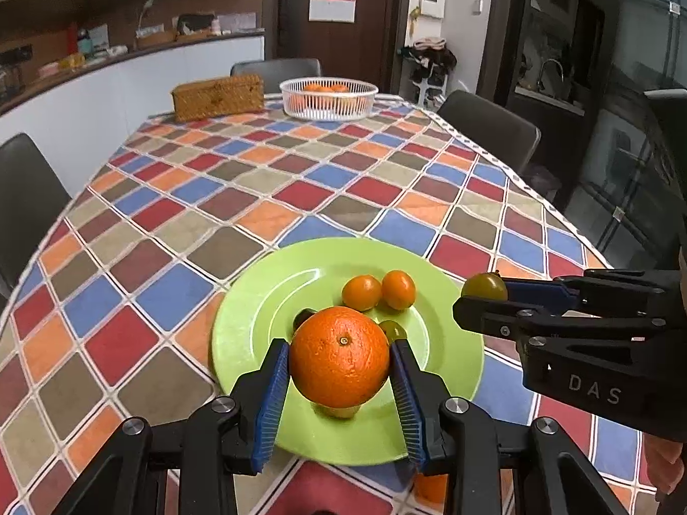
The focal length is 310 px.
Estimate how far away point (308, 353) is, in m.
0.10
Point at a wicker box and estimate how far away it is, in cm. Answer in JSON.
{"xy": [240, 94], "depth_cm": 70.1}
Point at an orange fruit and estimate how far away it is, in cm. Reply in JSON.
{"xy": [338, 349], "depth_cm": 10.2}
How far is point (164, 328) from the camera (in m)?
0.25
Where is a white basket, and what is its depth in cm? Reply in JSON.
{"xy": [310, 105], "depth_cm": 70.1}
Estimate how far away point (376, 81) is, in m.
2.08
